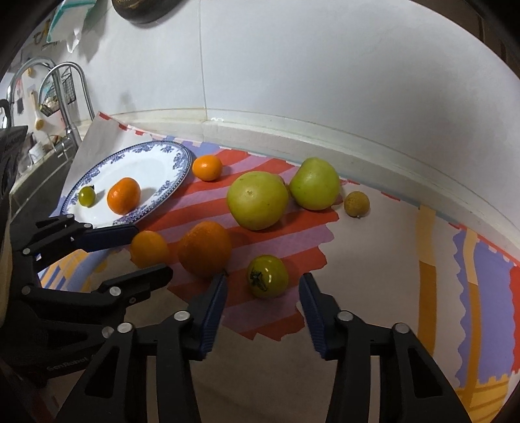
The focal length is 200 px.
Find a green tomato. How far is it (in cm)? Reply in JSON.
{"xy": [267, 276], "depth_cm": 12.3}
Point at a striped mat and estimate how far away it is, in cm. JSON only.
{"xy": [367, 277], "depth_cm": 14.7}
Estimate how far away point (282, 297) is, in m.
0.138
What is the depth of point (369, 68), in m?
0.132
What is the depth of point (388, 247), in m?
0.165
